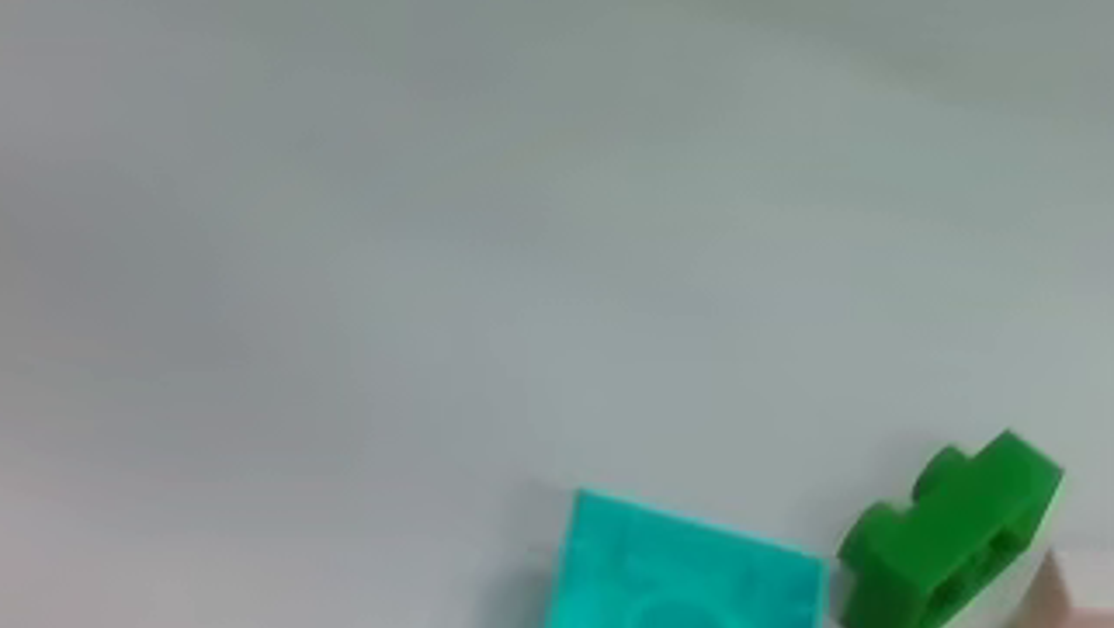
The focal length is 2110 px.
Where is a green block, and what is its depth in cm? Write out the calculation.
Pixel: (924, 560)
Opposite edges: (842, 624), (1035, 449)
Size in the image = √((1035 - 842)² + (624 - 449)²) = 261 px
Actual size ≈ 3.4 cm
Distance from the camera = focal length · actual size / size in the image = 2110 · 3.4 / 261 = 27.5 cm
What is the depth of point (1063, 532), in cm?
28.1
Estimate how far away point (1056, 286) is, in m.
0.317
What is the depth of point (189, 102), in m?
0.307
